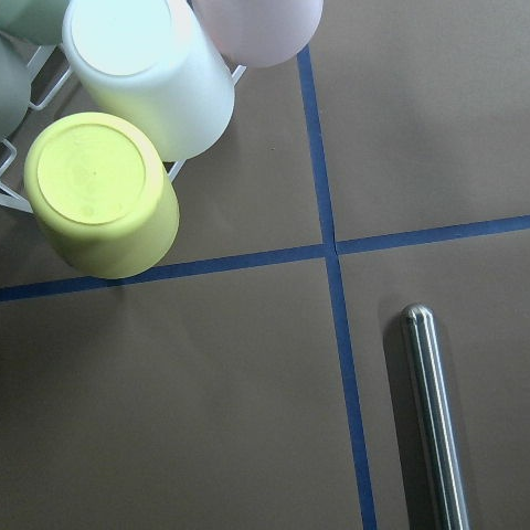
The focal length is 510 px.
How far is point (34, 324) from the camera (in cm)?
37.0
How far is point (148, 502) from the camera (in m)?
0.37
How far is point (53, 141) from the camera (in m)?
0.21
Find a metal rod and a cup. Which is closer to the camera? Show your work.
Metal rod: at (419, 319), depth ≈ 35.2 cm
Cup: at (102, 198), depth ≈ 21.6 cm
Compare the depths: 21.6 < 35.2
Closer: cup
